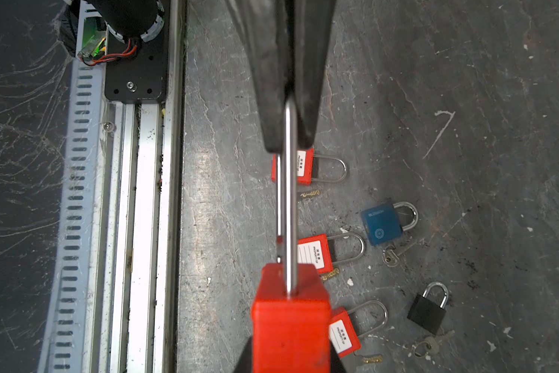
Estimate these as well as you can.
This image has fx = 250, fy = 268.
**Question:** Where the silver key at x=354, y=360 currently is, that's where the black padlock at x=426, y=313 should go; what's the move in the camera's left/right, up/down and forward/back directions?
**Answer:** Left 7.7 centimeters / down 5.0 centimeters / forward 0.4 centimeters

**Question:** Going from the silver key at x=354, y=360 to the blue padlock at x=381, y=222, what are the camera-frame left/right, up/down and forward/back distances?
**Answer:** Right 3.1 centimeters / up 14.1 centimeters / forward 0.3 centimeters

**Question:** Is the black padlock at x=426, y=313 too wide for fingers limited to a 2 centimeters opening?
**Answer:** Yes

